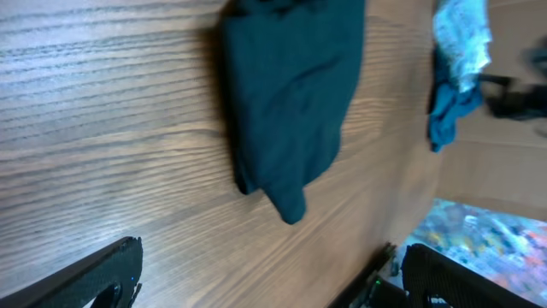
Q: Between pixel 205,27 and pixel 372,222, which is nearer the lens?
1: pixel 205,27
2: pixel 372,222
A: 1
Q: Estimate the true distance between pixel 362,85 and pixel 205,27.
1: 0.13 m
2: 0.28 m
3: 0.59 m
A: 2
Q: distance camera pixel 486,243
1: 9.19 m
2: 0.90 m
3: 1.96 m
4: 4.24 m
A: 2
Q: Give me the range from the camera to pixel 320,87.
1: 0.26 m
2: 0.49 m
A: 1
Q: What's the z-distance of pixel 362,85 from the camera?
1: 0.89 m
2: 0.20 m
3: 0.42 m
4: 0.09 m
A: 3
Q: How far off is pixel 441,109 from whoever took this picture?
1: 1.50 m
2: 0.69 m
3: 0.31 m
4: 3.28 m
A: 2
